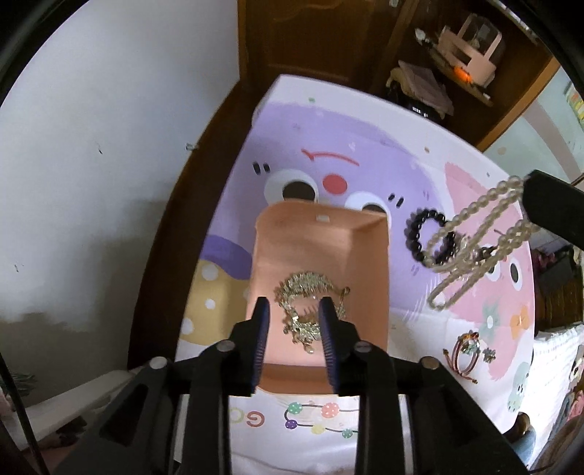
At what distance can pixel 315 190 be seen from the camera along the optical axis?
27.0cm

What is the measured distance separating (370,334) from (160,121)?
876 mm

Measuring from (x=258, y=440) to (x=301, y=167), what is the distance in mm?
331

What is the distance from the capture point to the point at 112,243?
0.549 m

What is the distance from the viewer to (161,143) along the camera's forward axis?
67.7 cm

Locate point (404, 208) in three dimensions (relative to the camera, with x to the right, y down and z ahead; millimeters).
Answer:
(157, -55, 279)

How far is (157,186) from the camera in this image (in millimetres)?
741

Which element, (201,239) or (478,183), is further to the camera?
(201,239)

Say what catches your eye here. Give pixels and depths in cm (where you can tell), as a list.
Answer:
- black bead bracelet (429, 238)
- pink tray (369, 292): 22.6 cm
- small charm (489, 353)
- pearl necklace (471, 238)
- gold leaf-shaped jewel (310, 301): 22.3 cm

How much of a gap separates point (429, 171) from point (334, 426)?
393mm

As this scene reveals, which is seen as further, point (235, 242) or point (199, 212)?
point (199, 212)

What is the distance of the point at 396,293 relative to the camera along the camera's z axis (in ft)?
0.785

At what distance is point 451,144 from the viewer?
351 mm

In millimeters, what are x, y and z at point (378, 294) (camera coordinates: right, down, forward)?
(87, 46, 206)

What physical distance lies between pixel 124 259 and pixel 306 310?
717 mm

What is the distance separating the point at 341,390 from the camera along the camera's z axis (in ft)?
0.215

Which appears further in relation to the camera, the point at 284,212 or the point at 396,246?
the point at 396,246

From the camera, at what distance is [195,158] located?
3.114 ft
